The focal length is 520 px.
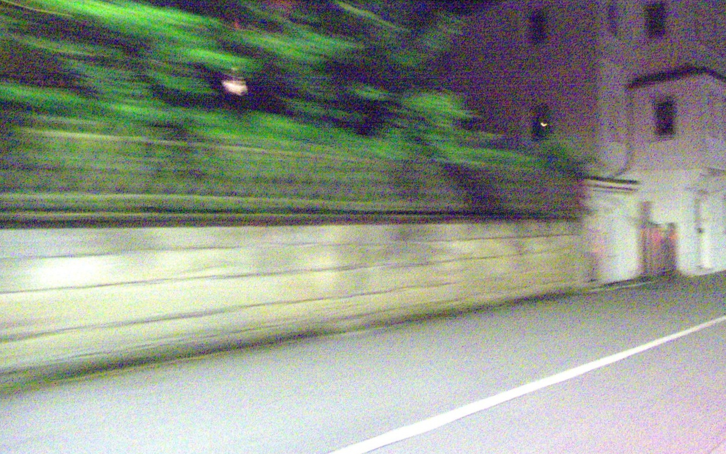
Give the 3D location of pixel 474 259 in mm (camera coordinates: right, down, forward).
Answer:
(1873, 524, 8766)

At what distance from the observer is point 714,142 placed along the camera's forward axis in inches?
582

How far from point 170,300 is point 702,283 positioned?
41.1 feet

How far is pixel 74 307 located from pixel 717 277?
15512 mm

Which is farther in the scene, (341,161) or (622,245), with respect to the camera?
(622,245)

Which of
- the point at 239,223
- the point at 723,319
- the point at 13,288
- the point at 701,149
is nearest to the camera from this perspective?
the point at 13,288

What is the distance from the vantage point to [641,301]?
9.61 m

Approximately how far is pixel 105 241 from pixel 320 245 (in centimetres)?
253

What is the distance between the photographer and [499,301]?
919cm

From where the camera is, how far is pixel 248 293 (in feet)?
19.7

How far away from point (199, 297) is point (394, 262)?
291 centimetres

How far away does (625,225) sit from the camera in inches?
530

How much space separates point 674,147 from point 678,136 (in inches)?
13.3

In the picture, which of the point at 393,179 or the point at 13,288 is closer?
the point at 13,288

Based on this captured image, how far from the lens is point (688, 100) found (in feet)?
48.7

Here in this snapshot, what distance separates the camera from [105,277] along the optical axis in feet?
16.5

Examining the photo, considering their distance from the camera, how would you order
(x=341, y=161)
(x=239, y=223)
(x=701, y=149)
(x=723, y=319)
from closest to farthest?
1. (x=239, y=223)
2. (x=341, y=161)
3. (x=723, y=319)
4. (x=701, y=149)

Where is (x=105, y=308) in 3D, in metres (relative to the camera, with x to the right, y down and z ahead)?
(-2.47, 0.75, 5.03)

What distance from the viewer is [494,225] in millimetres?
9090

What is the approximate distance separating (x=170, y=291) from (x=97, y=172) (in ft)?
4.71

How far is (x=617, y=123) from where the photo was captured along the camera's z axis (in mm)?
15840

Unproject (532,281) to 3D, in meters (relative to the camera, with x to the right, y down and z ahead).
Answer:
(3.18, 0.99, 9.85)
